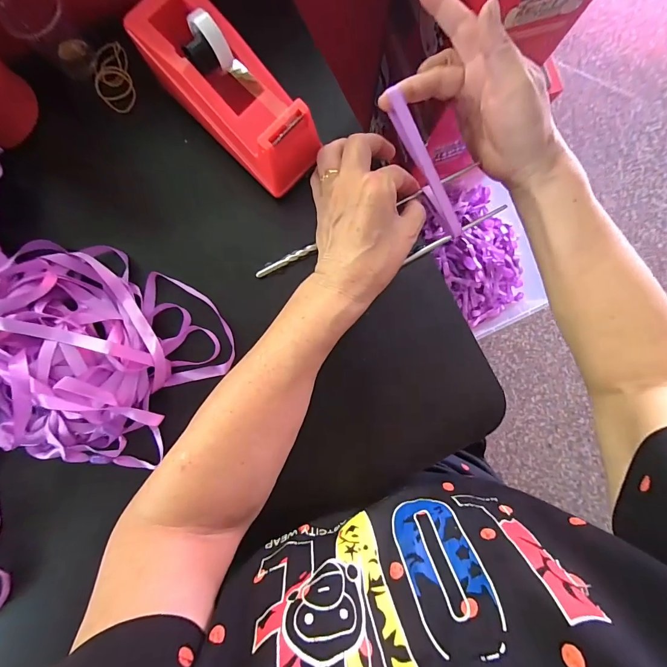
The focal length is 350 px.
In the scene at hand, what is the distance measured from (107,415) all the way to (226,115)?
251mm

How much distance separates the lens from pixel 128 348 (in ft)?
0.934

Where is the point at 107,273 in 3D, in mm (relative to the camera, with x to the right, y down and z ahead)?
(-189, -50, 292)

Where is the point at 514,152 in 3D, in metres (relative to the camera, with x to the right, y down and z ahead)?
(0.144, -0.144, 0.278)

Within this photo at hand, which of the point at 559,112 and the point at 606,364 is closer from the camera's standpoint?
the point at 606,364

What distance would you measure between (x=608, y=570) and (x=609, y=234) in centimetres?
23.3

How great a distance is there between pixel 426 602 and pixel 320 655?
6.6 cm

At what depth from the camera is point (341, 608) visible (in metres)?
0.196

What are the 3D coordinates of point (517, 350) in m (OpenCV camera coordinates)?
(0.567, 0.051, 1.077)

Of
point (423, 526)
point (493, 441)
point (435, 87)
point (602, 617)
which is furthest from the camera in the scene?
point (493, 441)

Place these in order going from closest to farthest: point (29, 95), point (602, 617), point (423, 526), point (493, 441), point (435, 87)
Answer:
point (602, 617) → point (423, 526) → point (435, 87) → point (29, 95) → point (493, 441)

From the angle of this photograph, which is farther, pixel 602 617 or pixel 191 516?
pixel 191 516

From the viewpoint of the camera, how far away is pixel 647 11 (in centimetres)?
117.9

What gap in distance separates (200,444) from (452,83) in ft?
1.085

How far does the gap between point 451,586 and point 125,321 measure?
302 millimetres

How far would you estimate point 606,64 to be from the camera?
1.162m

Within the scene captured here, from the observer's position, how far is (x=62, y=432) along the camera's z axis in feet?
0.933

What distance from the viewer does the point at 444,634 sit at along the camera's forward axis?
0.186 m

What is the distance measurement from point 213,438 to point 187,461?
22 millimetres

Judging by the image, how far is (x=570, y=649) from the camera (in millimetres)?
160

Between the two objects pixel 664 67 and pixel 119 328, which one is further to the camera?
pixel 664 67

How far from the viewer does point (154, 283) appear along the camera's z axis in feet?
1.013

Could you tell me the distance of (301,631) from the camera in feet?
0.603
